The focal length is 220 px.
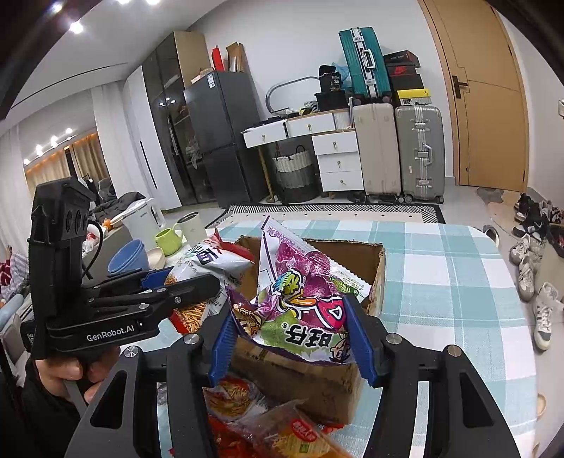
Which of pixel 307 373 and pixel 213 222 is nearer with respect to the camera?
pixel 307 373

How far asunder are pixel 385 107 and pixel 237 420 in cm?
178.5

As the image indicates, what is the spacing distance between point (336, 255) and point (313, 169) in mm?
1916

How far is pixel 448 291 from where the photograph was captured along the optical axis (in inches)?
10.45

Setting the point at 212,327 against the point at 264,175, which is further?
the point at 264,175

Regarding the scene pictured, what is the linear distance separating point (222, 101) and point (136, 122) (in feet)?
6.529

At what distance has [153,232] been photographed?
877 millimetres

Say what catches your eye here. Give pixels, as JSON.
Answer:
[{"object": "noodle bag", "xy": [208, 264]}]

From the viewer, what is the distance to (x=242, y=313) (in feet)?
0.312

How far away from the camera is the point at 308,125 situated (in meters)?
1.622

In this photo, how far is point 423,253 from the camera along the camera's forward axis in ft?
1.166

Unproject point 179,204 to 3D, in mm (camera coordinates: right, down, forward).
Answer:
(-1800, -645, 3094)

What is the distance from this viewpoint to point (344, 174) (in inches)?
69.58

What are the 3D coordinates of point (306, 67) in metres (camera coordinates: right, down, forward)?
(0.147, -1.825, 1.677)

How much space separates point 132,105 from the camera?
7.320 ft

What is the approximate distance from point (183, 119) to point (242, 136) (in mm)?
1138

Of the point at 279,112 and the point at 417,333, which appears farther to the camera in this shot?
the point at 279,112

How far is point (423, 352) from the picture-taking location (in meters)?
0.065
